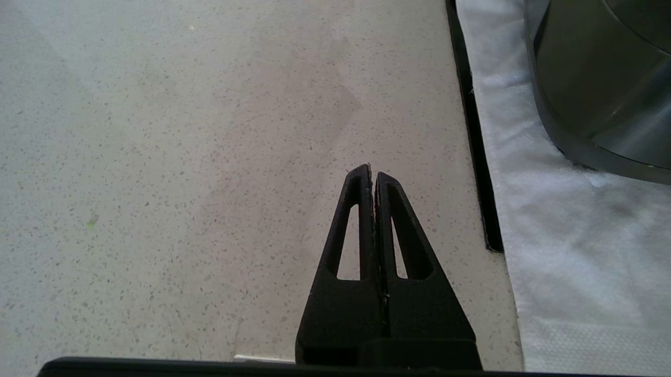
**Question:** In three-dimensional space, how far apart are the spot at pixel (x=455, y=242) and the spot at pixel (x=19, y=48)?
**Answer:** 0.568 meters

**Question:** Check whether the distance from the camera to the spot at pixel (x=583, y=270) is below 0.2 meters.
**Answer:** no

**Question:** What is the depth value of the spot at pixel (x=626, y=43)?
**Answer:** 0.230 meters

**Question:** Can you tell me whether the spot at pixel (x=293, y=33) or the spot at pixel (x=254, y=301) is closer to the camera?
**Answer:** the spot at pixel (x=254, y=301)

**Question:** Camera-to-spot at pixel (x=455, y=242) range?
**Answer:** 0.308 meters

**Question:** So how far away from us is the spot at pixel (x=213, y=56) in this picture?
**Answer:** 0.428 meters

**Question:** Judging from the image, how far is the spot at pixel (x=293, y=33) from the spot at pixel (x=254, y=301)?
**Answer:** 0.356 meters

